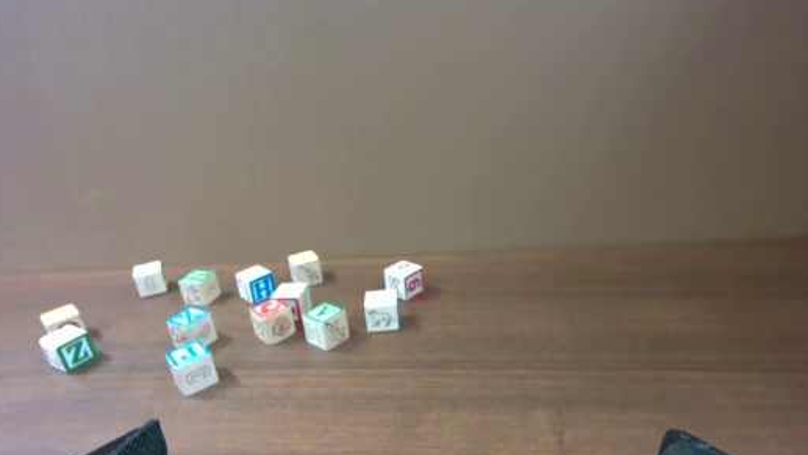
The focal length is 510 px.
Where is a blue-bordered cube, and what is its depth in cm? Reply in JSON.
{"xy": [191, 324], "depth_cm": 46.5}
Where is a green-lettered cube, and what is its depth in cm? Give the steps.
Location: (66, 344)
Endpoints: (59, 329), (79, 368)
Span in the image = sqrt((79 - 59)^2 + (368 - 329)^2) = 44 px
Actual span ≈ 4.0 cm
Distance from the camera = focal length * actual span / span in the image = 510 * 4.0 / 44 = 46.4 cm
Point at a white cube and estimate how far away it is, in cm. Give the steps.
Location: (191, 361)
Endpoints: (184, 345), (201, 389)
Span in the image = sqrt((201 - 184)^2 + (389 - 345)^2) = 47 px
Actual span ≈ 3.9 cm
Distance from the camera = focal length * actual span / span in the image = 510 * 3.9 / 47 = 42.3 cm
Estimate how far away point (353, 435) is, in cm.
36.0
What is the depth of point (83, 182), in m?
0.627
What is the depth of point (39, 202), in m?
0.643
